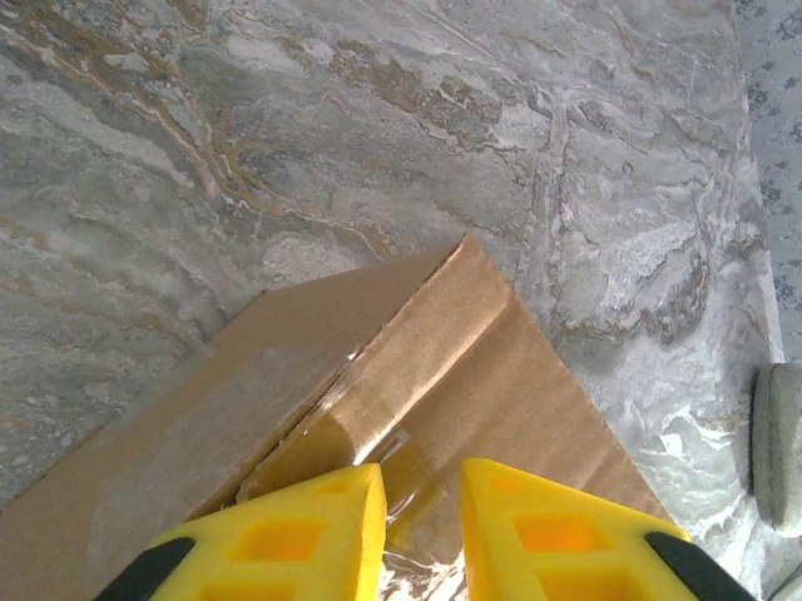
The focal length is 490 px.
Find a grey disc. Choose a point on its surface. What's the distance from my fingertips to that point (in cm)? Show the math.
Where the fingertips would meet: pixel (414, 486), depth ≈ 9.3 cm
Grey disc: pixel (780, 445), depth ≈ 45.9 cm
Ahead = object depth − fingertip depth = 45.9 − 9.3 = 36.6 cm
Right of the fingertips ≈ 35.1 cm
Down from the fingertips ≈ 10.1 cm
Straight-line distance = √(ahead² + right² + down²) = √(36.6² + 35.1² + 10.1²) = 51.7 cm
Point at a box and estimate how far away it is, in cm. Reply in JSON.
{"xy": [376, 351], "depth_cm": 9.6}
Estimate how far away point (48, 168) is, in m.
0.20
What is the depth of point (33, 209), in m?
0.19
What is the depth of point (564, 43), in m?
0.37
